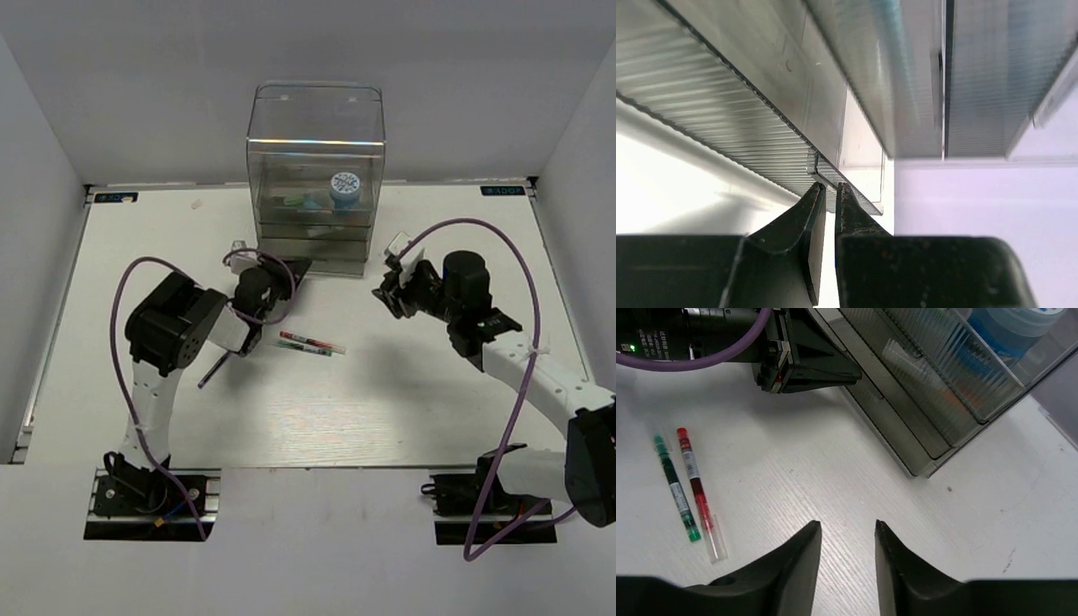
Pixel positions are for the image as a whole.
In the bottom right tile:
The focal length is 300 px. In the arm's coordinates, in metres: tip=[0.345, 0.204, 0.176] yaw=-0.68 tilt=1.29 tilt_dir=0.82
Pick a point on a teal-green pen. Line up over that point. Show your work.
Teal-green pen: at (677, 487)
Going straight down, the gripper lands at: (815, 572)
Offset right in the image ≈ -0.137 m
Offset up in the image ≈ 0.072 m
Image right, in the arm's axes = (cos(yaw), sin(yaw)) = (cos(-0.68), sin(-0.68)) = (0.778, -0.629)
Image up, in the arm's axes = (-sin(yaw), cos(yaw)) = (0.629, 0.778)
Move = offset right × image right + offset up × image up = -0.137 × (0.778, -0.629) + 0.072 × (0.629, 0.778) = (-0.061, 0.142) m
New position = tip + move = (0.345, 0.204) + (-0.061, 0.142) = (0.284, 0.346) m
Distance to move = √((-0.061)² + 0.142²) = 0.155 m
Lined up before moving (within 0.02 m)? 0.155 ≥ 0.02, so no
